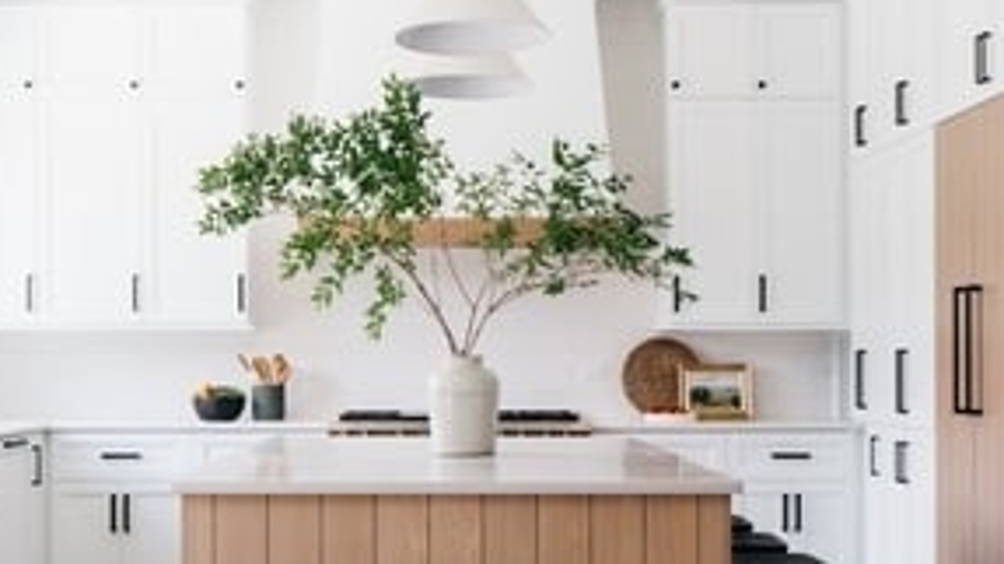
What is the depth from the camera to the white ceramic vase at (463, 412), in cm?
410.9
